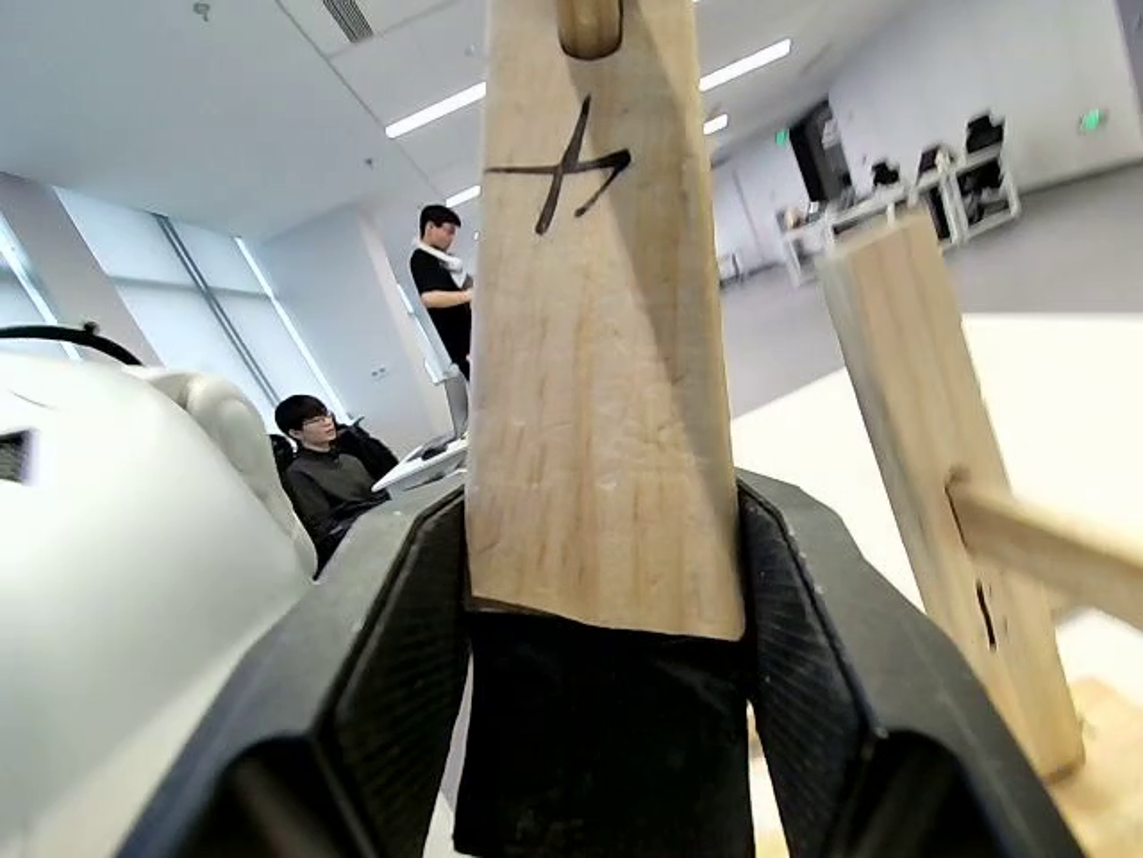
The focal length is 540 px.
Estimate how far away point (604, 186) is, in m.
0.09
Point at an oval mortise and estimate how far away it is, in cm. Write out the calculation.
Pixel: (581, 36)
Opposite edges: (559, 30), (622, 30)
Size in the image = 622 - 559 = 63 px
Physical size ~ 1.0 cm
Distance = focal length * physical size / size in the image = 540 * 1.0 / 63 = 8.6 cm
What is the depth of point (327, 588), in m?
0.06
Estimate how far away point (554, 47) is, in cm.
9.3
